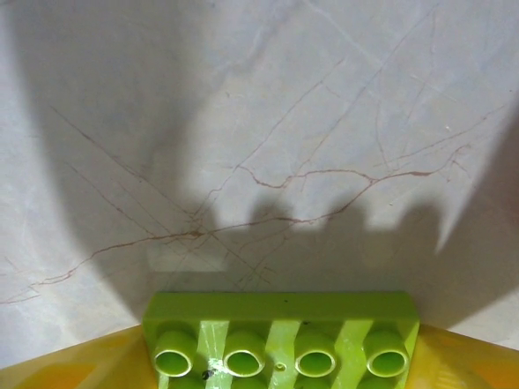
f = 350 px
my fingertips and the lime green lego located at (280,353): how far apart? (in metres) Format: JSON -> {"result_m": 0.008}
